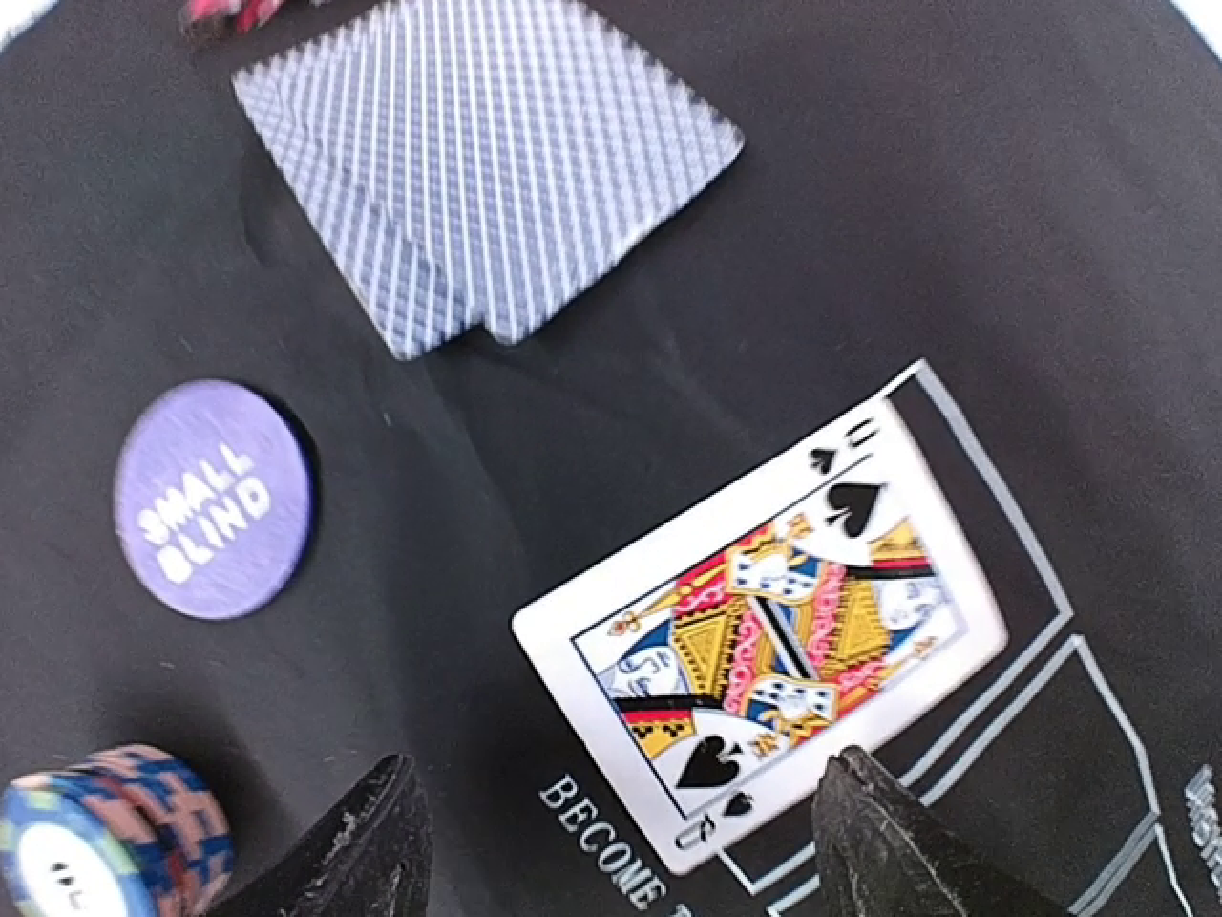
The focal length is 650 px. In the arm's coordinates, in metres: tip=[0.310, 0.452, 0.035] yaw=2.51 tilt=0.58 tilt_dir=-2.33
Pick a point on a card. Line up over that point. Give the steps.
Card: pixel (787, 625)
Going straight down, the gripper lands at: (613, 750)
Offset right in the picture ~ 0.034 m
Offset up in the picture ~ 0.023 m
Picture right, in the arm's axes = (cos(yaw), sin(yaw)) = (cos(2.51), sin(2.51)) = (-0.807, 0.590)
Picture up, in the arm's axes = (-sin(yaw), cos(yaw)) = (-0.590, -0.807)
Move = offset right * picture right + offset up * picture up = 0.034 * (-0.807, 0.590) + 0.023 * (-0.590, -0.807) = (-0.041, 0.001) m
Target = tip + move = (0.310, 0.452) + (-0.041, 0.001) = (0.269, 0.453) m
Length of the move = sqrt((-0.041)**2 + 0.001**2) = 0.041 m
Lined up before moving (within 0.02 m)? 0.041 >= 0.02, so no
